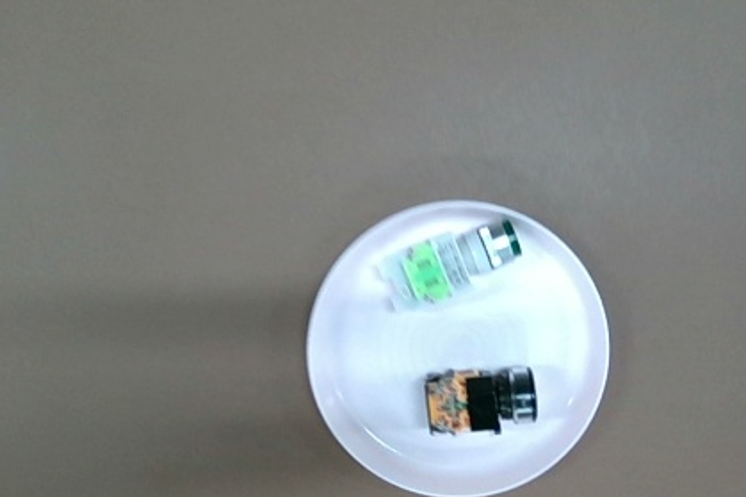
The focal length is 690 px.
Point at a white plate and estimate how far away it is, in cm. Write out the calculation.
Location: (535, 314)
Edges: (308, 350), (608, 350)
Apparent size = 608 - 308 = 300 px
Real size: about 18.4 cm
Depth = focal length * real size / apparent size = 690 * 18.4 / 300 = 42.3 cm
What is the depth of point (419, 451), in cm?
44.6
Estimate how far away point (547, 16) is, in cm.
40.9
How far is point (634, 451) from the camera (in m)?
0.454
